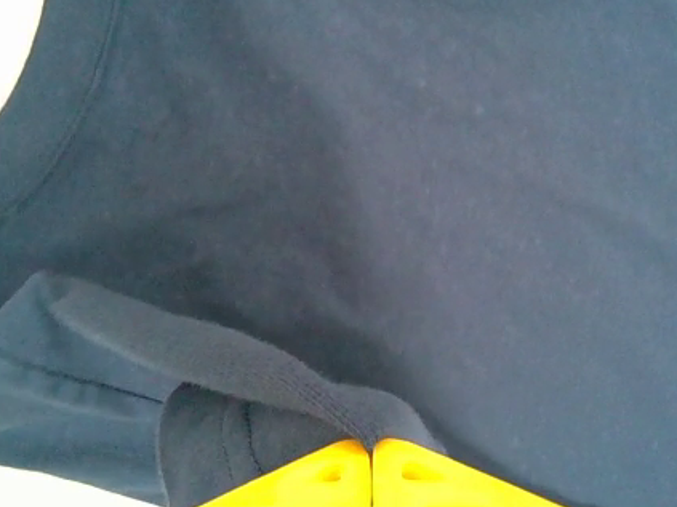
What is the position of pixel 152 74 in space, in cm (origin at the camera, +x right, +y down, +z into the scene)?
(-7.1, -6.9, 24.1)

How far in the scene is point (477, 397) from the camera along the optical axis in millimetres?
288

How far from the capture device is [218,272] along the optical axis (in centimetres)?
25.1

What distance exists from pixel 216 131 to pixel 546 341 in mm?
180

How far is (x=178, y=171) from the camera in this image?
24.5 centimetres

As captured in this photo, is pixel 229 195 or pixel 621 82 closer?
pixel 229 195

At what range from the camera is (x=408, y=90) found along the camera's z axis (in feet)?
0.90

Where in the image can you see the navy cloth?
(266, 383)

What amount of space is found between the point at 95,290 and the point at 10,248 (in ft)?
0.11

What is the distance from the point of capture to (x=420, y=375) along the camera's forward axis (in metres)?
0.28

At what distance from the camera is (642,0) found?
0.31 m

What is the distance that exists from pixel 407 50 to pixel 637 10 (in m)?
0.13

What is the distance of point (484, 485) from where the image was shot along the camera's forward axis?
0.245ft

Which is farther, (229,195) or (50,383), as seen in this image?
(229,195)

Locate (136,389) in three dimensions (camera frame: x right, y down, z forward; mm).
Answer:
(-73, 49, 232)

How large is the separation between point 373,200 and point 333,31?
7.3 centimetres

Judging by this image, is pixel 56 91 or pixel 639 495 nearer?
pixel 56 91

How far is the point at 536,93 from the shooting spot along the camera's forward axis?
0.29 meters
